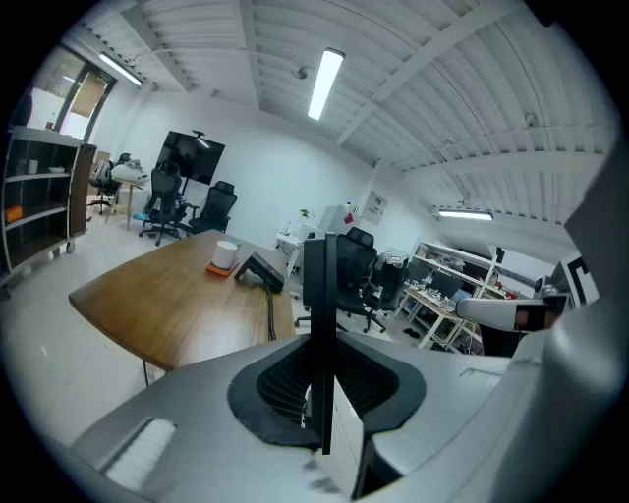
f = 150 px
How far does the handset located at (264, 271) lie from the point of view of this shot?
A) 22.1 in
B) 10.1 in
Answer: A
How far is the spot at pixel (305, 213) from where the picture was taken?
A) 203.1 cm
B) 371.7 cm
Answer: A
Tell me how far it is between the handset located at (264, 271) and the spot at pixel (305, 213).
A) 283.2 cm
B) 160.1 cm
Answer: B
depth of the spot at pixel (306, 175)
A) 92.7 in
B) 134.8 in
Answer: A
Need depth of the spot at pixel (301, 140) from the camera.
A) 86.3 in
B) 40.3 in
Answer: A
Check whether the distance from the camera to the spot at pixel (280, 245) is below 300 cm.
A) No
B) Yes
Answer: B
